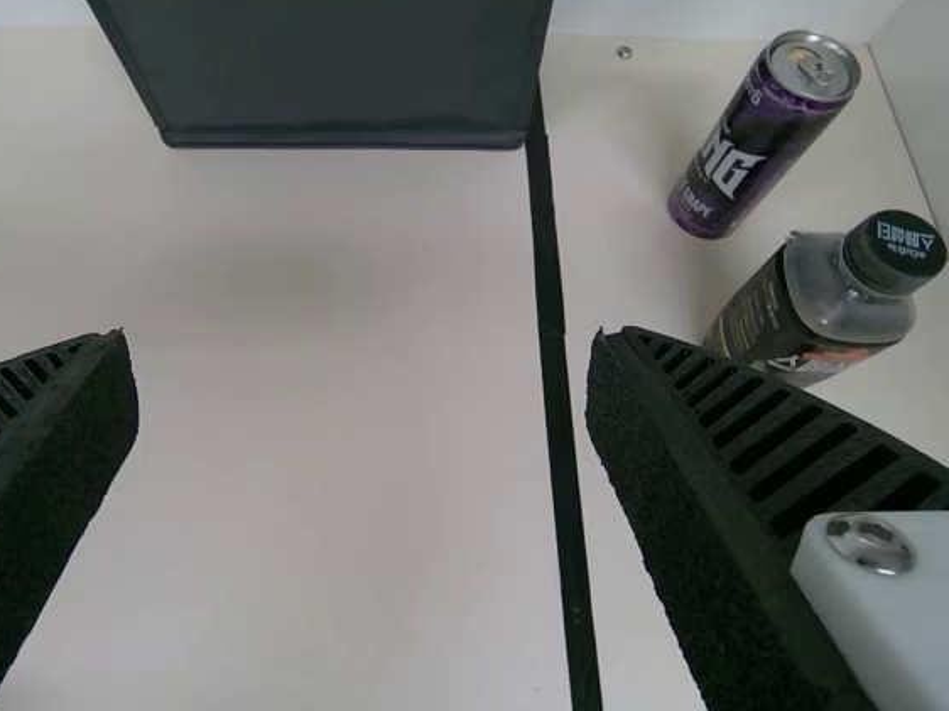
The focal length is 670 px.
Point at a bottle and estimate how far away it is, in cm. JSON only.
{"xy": [826, 304], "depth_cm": 33.9}
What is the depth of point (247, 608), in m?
0.390
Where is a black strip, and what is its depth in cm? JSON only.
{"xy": [583, 667], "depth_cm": 38.0}
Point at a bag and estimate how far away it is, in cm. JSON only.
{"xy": [267, 22], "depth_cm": 40.1}
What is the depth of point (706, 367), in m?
0.097
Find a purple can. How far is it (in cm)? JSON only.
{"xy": [801, 81], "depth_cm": 37.7}
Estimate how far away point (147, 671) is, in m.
0.375
